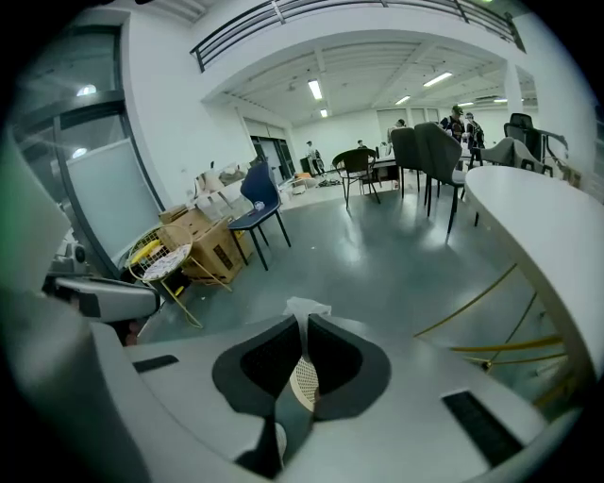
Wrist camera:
A string stretched from the point at (282, 132) to the point at (390, 213) would measure 5.95 m.
The point at (390, 213) appears at a camera distance of 1.43 m.
The picture puts the point at (289, 185) at a depth of 4.84 m.
